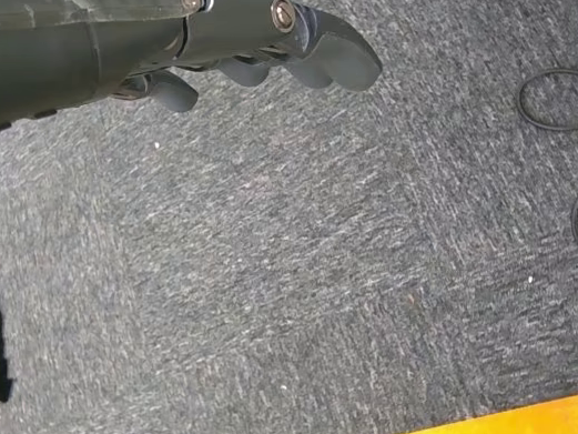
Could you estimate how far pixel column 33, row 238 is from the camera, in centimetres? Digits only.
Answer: 97.1
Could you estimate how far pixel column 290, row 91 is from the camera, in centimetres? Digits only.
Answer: 72.2
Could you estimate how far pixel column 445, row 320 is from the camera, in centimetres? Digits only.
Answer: 57.9
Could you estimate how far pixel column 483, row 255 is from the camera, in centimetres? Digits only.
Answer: 56.9
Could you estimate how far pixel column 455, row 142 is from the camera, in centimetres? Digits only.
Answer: 60.1
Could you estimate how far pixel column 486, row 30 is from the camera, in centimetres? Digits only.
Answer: 59.9
